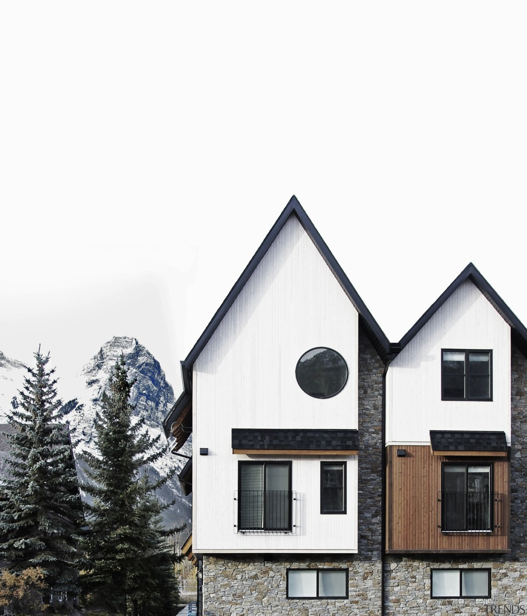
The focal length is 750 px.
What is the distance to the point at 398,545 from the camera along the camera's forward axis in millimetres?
18578

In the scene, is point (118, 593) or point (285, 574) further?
point (118, 593)

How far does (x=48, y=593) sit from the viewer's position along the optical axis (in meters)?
21.6

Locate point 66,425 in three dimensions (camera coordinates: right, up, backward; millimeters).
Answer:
(-6343, -3773, -24203)

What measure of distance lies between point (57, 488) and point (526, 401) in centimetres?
1359

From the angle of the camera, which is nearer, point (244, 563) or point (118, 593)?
point (244, 563)

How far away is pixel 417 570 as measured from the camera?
1895 centimetres

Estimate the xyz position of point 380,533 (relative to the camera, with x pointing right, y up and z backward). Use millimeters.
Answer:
(2957, -5711, -19016)

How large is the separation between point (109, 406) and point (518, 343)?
12.4 metres

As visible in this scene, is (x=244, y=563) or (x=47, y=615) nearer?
(x=244, y=563)

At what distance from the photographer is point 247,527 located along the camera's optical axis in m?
18.4

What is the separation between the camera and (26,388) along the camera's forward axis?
22.5 m

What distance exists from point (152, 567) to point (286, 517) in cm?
721

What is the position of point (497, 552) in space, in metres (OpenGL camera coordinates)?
(5.89, -6.19, -18.95)

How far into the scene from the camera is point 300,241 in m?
19.5

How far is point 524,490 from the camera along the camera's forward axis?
19.6 m

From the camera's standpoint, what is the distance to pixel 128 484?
23.0 meters

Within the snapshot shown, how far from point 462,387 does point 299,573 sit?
6228mm

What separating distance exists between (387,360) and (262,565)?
603 centimetres

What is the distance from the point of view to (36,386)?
2239 cm

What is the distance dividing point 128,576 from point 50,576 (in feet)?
7.23
